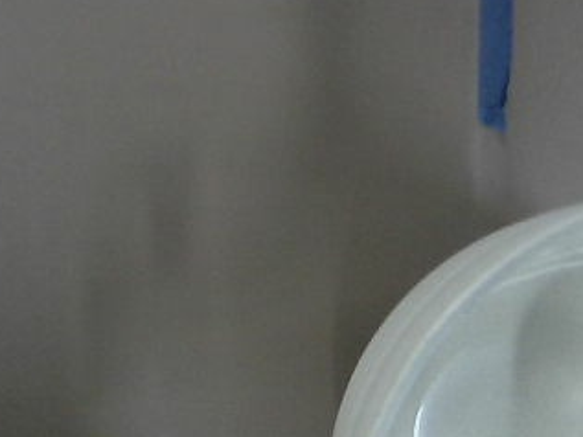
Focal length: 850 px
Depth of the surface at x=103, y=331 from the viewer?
22.3 cm
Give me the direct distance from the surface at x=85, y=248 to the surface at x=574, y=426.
15.0 cm
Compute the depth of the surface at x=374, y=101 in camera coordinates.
23.5 cm
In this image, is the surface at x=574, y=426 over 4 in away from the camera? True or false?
true
